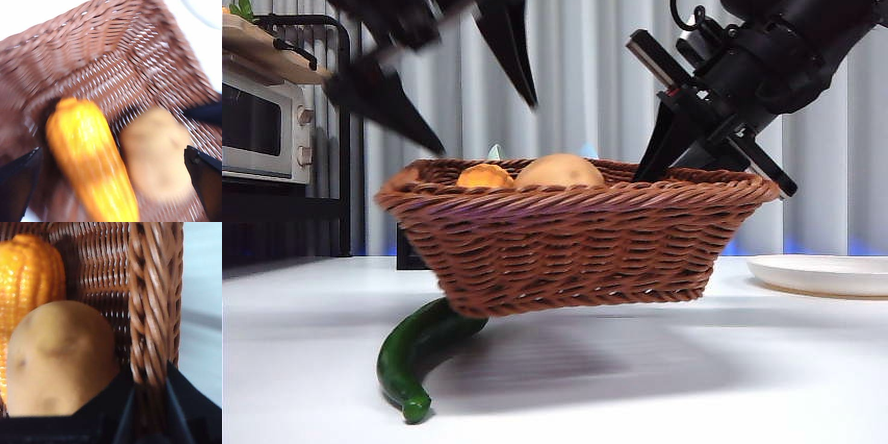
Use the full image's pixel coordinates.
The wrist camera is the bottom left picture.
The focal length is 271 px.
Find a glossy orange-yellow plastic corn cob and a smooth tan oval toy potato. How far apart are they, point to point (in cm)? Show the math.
Glossy orange-yellow plastic corn cob: at (20, 289), depth ≈ 18.7 cm
Smooth tan oval toy potato: at (60, 359), depth ≈ 14.0 cm
Gap across the image ≈ 5.8 cm
Depth gap = 18.7 − 14.0 = 4.7 cm
Straight-line distance = √(gap across the image² + depth gap²) = √(5.8² + 4.7²) = 7.5 cm
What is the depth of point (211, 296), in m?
0.237
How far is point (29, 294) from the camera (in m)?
0.188
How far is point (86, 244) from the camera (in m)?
0.215
